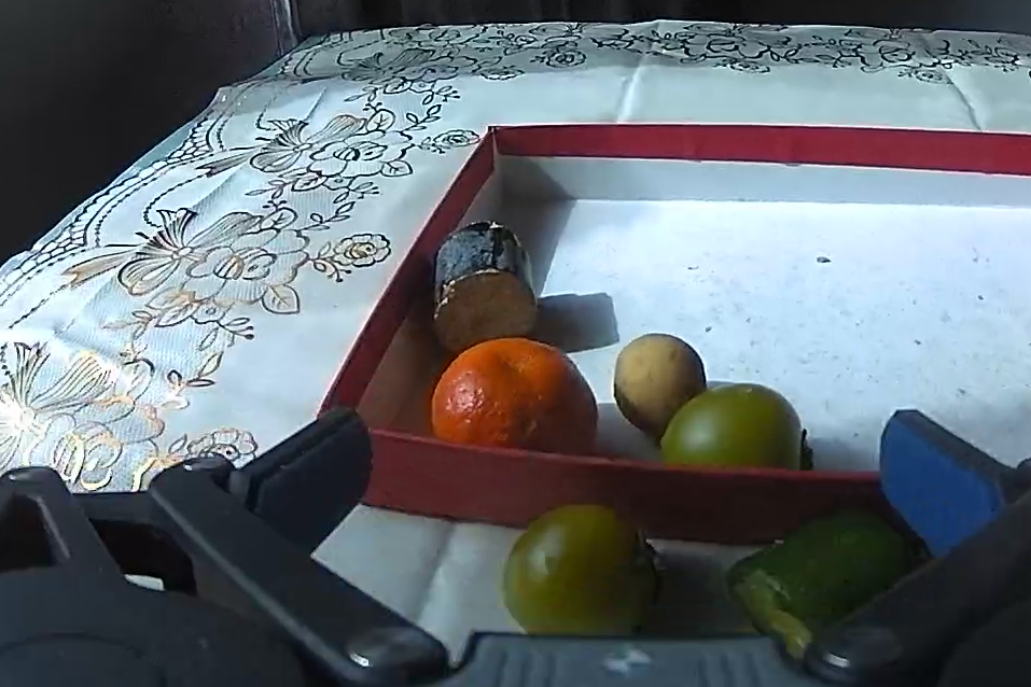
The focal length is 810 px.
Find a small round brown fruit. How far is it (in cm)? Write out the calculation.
Pixel: (657, 374)
Edge pixels: (622, 413), (688, 343)
Span in the image = √((688 − 622)² + (413 − 343)²) = 96 px
Actual span ≈ 2.6 cm
Depth = focal length × actual span ÷ span in the image = 810 × 2.6 ÷ 96 = 21.9 cm
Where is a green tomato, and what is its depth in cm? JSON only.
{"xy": [580, 573], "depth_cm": 15.7}
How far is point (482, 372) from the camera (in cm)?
19.8
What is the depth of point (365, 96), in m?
0.471
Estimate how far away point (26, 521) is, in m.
0.075
